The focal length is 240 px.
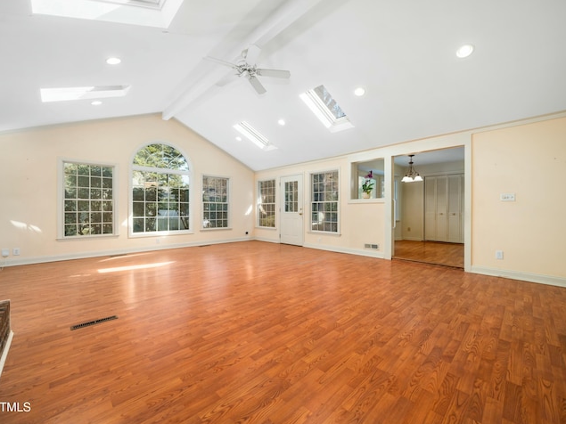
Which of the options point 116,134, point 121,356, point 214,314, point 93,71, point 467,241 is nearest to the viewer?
point 121,356

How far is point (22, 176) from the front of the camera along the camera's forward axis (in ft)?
15.4

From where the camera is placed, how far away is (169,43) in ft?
10.2

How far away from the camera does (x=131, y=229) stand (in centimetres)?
596

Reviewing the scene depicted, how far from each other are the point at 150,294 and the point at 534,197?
5.62m

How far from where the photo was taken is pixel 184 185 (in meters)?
6.94

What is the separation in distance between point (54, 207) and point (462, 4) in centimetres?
731

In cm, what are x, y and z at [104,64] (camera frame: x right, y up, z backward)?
(-230, 190, -316)

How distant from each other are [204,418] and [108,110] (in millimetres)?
5796

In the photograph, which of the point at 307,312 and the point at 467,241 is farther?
the point at 467,241

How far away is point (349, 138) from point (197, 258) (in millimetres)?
4257

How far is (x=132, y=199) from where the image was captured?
6.00 meters

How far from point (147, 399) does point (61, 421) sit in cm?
38

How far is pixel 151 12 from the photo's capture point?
258 cm

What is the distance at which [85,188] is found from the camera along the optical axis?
5433mm

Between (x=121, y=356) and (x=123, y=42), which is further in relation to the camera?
(x=123, y=42)

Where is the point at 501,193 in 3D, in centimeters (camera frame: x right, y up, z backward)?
(351, 29, -392)

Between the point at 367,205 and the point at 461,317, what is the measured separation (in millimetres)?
3412

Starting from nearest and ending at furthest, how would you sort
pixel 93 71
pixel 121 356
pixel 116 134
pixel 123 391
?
pixel 123 391
pixel 121 356
pixel 93 71
pixel 116 134

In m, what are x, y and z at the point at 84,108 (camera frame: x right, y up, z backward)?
(-3.64, 1.90, -4.50)

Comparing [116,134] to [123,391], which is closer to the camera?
[123,391]

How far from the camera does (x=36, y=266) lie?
458 cm

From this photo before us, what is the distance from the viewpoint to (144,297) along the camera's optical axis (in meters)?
2.99
